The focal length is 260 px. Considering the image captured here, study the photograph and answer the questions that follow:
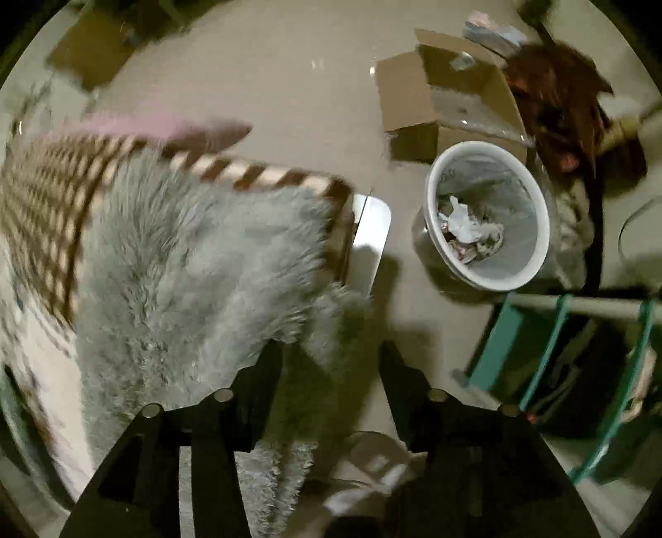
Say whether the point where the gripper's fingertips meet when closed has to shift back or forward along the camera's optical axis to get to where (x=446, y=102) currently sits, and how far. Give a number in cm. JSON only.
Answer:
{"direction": "forward", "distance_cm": 39.0}

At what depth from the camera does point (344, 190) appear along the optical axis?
0.460 feet

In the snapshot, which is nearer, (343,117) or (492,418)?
(492,418)

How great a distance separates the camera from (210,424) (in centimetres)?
6.0

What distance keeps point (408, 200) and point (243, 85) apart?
625mm

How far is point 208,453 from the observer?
5.0 cm

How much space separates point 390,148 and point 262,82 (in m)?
0.452

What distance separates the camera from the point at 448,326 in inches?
25.23

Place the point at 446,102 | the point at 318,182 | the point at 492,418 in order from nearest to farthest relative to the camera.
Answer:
1. the point at 492,418
2. the point at 318,182
3. the point at 446,102

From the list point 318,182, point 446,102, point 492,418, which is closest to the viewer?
point 492,418

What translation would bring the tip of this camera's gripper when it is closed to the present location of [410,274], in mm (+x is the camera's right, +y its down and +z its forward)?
(209, -47, 519)

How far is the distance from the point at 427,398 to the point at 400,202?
23.55 inches

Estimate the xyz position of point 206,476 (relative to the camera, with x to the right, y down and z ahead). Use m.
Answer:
(-0.031, 0.049, 0.042)

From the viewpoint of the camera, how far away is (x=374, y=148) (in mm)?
577

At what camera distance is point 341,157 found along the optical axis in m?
0.581

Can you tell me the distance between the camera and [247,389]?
8.0 centimetres

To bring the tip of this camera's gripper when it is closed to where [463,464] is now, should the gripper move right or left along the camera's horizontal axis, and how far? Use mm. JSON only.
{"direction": "right", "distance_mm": 33}

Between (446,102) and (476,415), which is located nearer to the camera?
(476,415)

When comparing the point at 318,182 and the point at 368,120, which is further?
the point at 368,120

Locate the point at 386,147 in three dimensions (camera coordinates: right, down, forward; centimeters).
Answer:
(14.0, -33.3, 57.4)

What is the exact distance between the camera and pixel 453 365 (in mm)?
637

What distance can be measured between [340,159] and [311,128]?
12.4 centimetres

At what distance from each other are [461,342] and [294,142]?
70.6cm

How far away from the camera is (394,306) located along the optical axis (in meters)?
0.654

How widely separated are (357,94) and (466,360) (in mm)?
822

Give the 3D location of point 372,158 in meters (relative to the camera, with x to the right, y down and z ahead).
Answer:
(0.104, -0.298, 0.577)

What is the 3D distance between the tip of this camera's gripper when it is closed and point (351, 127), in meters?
0.626
